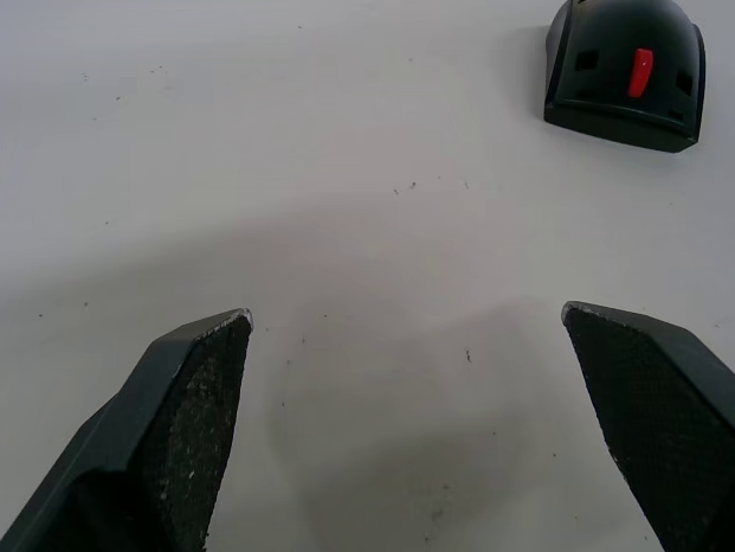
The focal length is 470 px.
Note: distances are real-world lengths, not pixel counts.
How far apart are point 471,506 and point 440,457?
1.2 cm

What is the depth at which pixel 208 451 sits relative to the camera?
7.5 cm

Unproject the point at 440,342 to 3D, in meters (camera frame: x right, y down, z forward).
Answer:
(0.020, 0.018, 0.127)

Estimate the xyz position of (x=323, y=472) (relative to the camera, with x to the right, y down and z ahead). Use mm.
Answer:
(-10, 45, 106)

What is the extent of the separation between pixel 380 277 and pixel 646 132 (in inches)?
4.50

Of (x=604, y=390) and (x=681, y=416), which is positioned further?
(x=604, y=390)

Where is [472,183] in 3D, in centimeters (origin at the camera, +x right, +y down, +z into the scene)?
(3.8, -3.3, 16.6)

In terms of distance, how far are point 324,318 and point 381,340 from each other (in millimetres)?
17

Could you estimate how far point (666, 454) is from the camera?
0.070 meters

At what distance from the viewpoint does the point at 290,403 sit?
11.4 cm

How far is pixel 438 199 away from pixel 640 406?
98mm

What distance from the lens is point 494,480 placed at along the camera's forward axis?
106 millimetres

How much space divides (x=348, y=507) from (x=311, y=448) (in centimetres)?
1.5

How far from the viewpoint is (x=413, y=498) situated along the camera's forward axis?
0.106 meters

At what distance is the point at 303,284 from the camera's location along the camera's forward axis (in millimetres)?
135

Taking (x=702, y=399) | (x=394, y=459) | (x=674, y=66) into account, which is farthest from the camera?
(x=674, y=66)

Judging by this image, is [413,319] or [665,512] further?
[413,319]

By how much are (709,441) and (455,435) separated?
0.194ft

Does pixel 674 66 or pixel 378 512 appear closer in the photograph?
pixel 378 512

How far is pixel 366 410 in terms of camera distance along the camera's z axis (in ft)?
0.378

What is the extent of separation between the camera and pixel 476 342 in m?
0.127

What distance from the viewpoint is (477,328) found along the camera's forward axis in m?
0.129

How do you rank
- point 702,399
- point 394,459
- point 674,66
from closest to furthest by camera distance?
point 702,399 < point 394,459 < point 674,66
